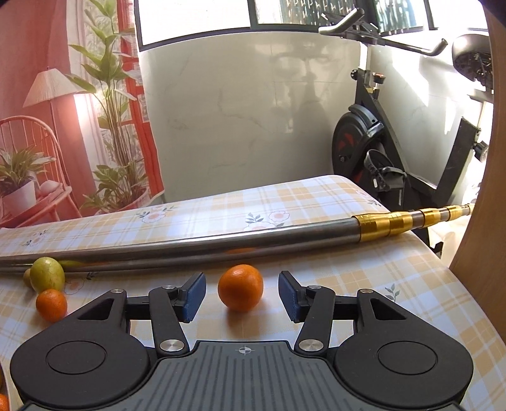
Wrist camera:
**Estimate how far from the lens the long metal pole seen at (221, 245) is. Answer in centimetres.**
22.5cm.

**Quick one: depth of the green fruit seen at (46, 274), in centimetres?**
18.8cm.

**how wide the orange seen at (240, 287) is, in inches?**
1.5in.

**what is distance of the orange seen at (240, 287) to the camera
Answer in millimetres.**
170mm.

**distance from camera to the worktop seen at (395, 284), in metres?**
0.176m.

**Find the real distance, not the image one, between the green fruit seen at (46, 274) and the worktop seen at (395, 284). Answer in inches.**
13.9in.

